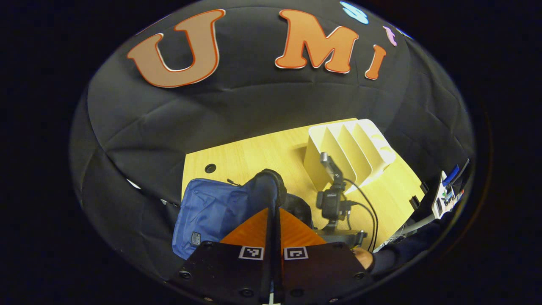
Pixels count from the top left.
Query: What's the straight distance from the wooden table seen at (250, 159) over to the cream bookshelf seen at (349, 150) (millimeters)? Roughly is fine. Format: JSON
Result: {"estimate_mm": 422}
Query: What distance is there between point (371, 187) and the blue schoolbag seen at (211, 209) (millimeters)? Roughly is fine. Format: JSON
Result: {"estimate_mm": 619}
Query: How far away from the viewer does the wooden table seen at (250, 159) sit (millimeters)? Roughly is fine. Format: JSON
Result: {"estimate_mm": 593}
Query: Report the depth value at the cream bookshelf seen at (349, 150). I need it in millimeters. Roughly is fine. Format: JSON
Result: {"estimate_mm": 467}
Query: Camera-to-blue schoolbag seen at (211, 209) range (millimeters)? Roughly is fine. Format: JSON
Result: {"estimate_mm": 339}
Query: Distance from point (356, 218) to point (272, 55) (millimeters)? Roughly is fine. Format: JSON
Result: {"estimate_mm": 692}
